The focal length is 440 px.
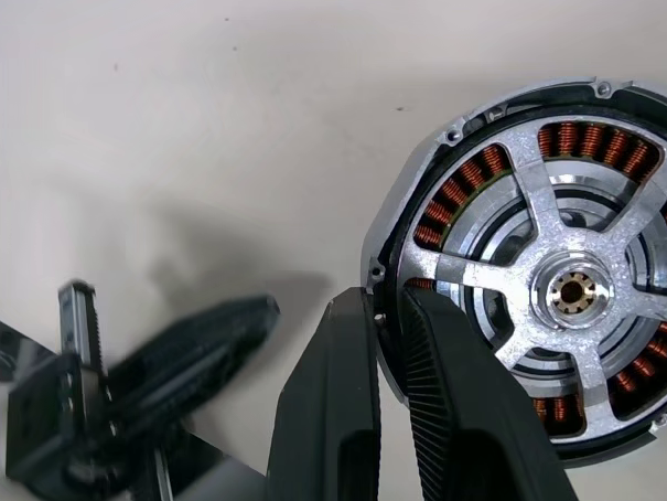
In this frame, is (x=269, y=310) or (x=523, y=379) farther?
(x=269, y=310)

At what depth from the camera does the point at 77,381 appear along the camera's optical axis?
0.15 meters

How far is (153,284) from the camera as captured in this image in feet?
0.78

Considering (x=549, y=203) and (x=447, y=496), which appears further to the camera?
(x=549, y=203)

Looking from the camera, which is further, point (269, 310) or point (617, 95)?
point (269, 310)

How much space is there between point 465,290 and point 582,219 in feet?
0.10

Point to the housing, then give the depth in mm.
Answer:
[419,225], 98 mm

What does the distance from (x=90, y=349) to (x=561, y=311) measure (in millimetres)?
160

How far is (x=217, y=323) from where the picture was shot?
0.541ft

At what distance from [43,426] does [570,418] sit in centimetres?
16.0

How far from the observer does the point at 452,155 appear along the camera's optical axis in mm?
94

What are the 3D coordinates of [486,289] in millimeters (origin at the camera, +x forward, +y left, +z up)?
(96, -34, -9)

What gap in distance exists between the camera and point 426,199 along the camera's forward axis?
96 mm

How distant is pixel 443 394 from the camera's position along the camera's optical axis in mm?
63

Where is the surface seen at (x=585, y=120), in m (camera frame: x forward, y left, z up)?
(0.088, -0.052, 0.026)

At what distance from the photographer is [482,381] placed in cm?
6.4

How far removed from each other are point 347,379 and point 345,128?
0.493 ft

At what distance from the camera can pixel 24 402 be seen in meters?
0.15
